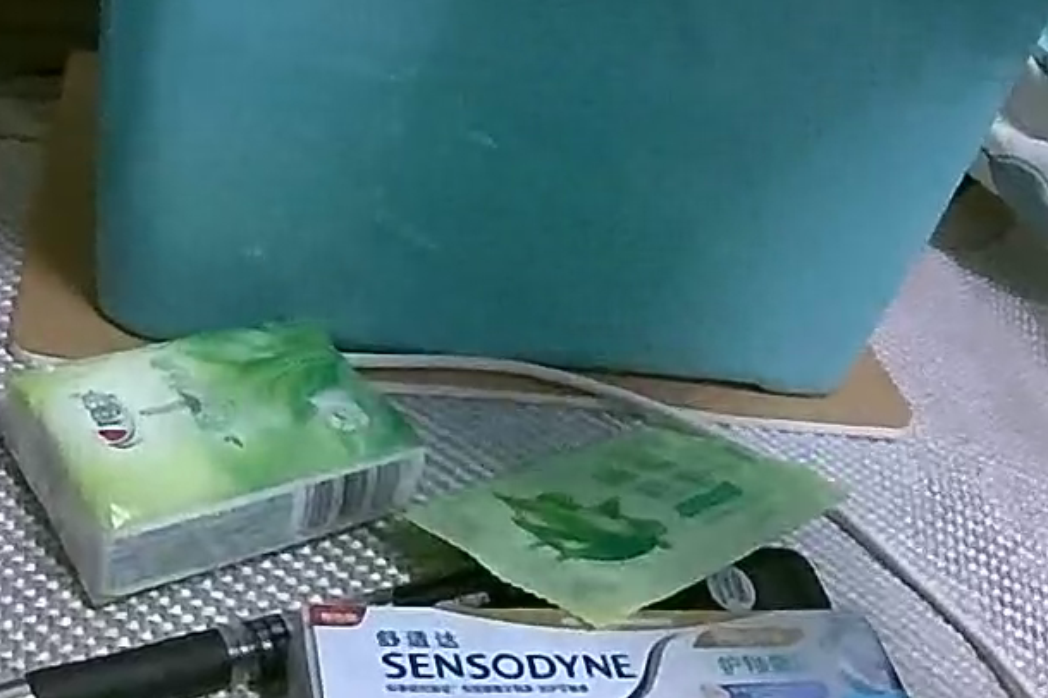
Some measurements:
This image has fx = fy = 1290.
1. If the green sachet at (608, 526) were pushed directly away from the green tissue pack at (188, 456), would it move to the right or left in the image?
Right
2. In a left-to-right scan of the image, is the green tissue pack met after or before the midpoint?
Before
